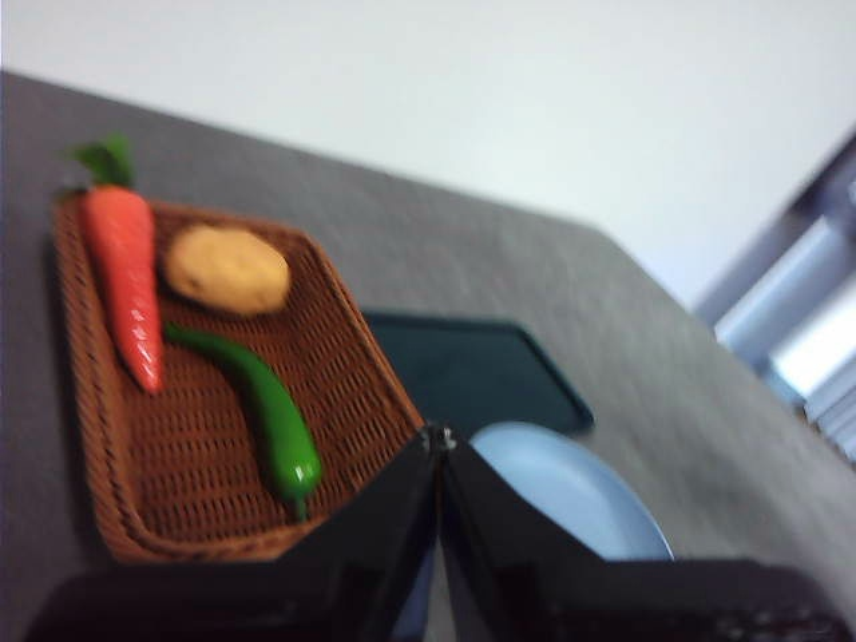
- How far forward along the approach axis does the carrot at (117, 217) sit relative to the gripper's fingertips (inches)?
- ~11.2 inches
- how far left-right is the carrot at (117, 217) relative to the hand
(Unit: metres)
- left by 0.211 metres
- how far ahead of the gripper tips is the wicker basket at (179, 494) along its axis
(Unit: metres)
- ~0.171 metres
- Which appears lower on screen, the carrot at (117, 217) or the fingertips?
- the fingertips
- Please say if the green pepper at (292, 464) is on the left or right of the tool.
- left
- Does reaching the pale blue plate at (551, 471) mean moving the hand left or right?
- right
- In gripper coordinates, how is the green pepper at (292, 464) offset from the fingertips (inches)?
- left by 3.3 inches / down by 5.2 inches / forward by 7.4 inches
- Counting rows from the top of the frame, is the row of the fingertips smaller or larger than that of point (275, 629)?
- smaller
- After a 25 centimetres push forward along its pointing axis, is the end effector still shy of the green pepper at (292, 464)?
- no
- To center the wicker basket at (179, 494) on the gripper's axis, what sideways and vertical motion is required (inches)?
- left by 5.7 inches / down by 5.4 inches
